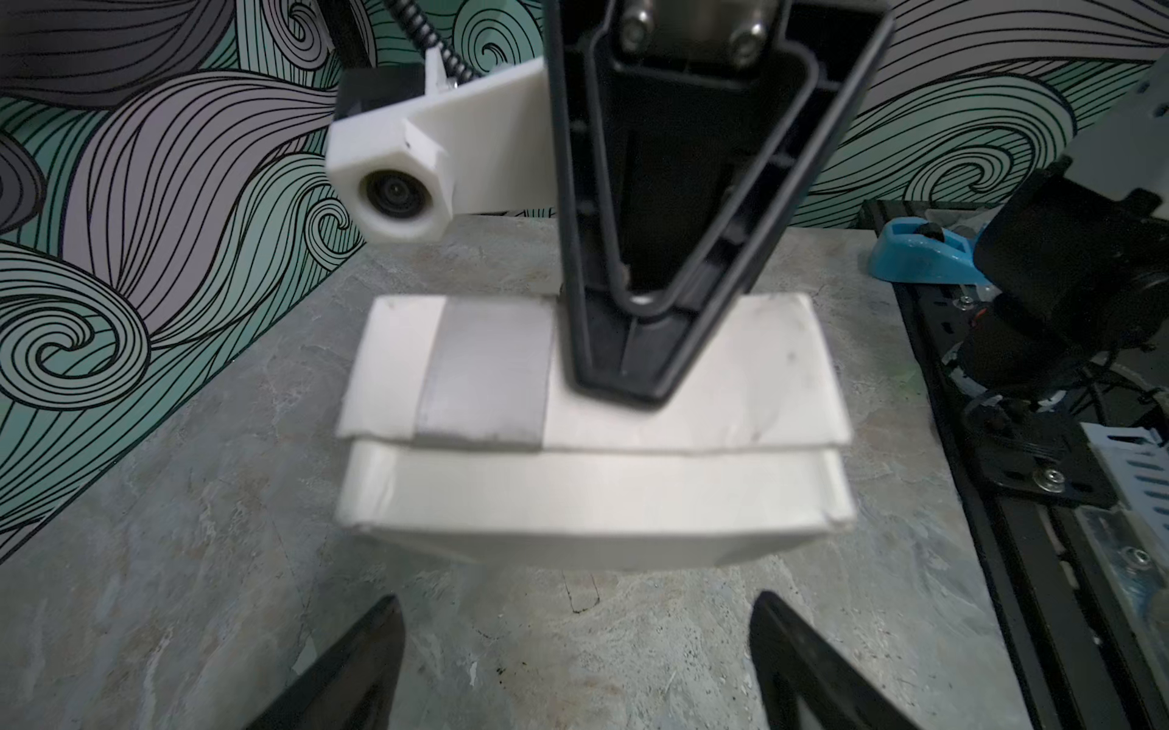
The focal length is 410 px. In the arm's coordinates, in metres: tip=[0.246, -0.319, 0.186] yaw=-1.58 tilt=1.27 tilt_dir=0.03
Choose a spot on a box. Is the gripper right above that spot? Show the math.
Box: at (595, 500)
Where the gripper would land: (577, 603)
Offset right in the picture ≈ 0.010 m
Offset up in the picture ≈ -0.002 m
Picture right, in the arm's axes = (cos(yaw), sin(yaw)) = (cos(-1.58), sin(-1.58)) = (-0.009, -1.000)
Picture up, in the arm's axes = (-sin(yaw), cos(yaw)) = (1.000, -0.009)
Move = offset right × picture right + offset up × picture up = 0.010 × (-0.009, -1.000) + (-0.002) × (1.000, -0.009) = (-0.002, -0.010) m
New position = tip + move = (0.246, -0.319) + (-0.002, -0.010) = (0.244, -0.329) m
Length of the move = √((-0.002)² + (-0.010)²) = 0.010 m
Lined up (within 0.02 m)? 0.010 < 0.02, so yes
